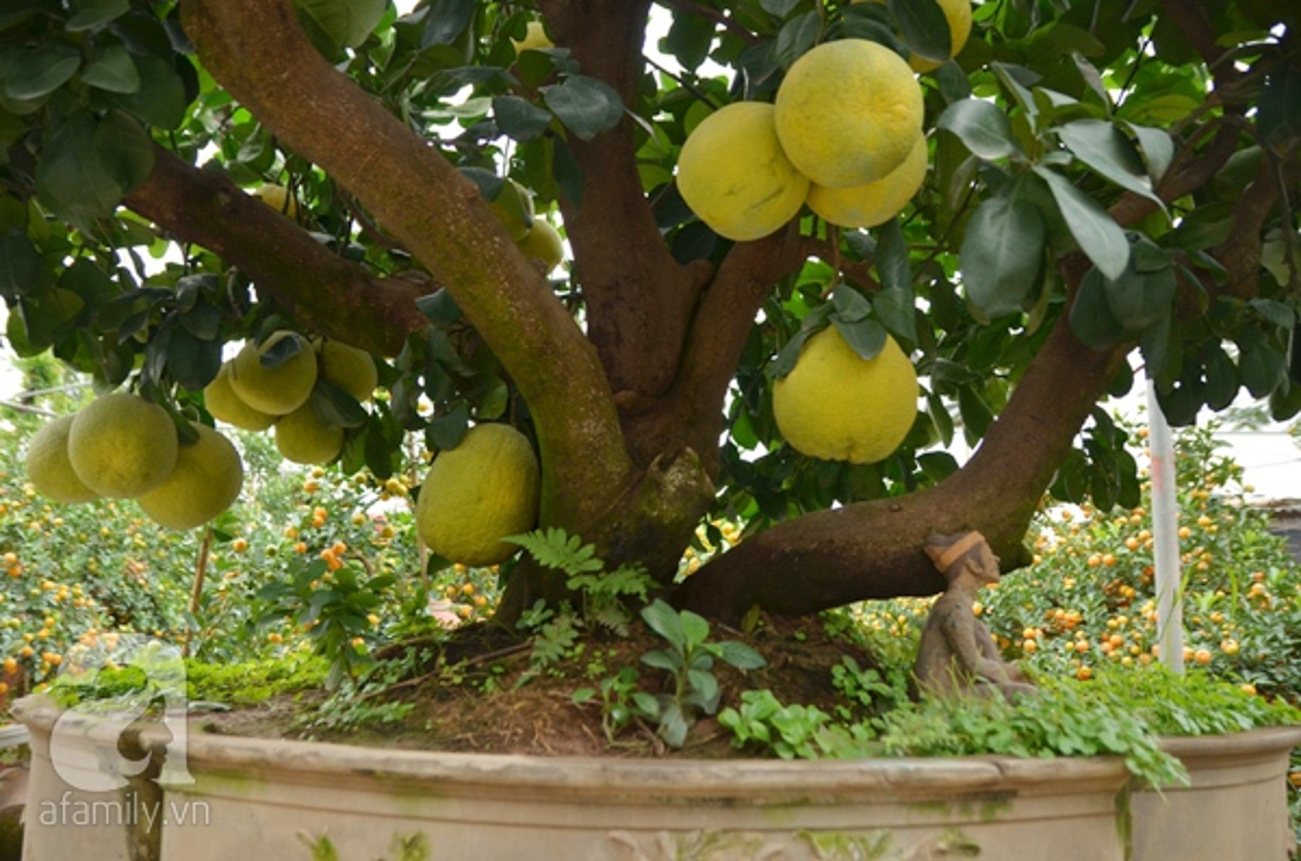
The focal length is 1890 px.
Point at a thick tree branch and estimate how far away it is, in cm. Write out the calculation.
Pixel: (905, 523)
Endpoints: (710, 614), (1126, 350)
Size in the image = √((1126 − 710)² + (614 − 350)²) = 493 px
Real size ≈ 63.2 cm
Distance = focal length × real size / size in the image = 1890 × 63.2 / 493 = 242.3 cm
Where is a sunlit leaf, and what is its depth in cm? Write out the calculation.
Pixel: (1002, 254)
Endpoints: (992, 317), (1013, 189)
Size in the image = √((1013 − 992)² + (317 − 189)²) = 130 px
Real size ≈ 12.6 cm
Distance = focal length × real size / size in the image = 1890 × 12.6 / 130 = 183.2 cm
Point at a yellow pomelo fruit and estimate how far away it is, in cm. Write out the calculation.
Pixel: (848, 111)
Endpoints: (801, 170), (898, 55)
Size in the image = √((898 − 801)² + (170 − 55)²) = 150 px
Real size ≈ 15.4 cm
Distance = focal length × real size / size in the image = 1890 × 15.4 / 150 = 194.0 cm
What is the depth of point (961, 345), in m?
2.942
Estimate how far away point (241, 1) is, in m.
1.916
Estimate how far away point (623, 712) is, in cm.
218.4
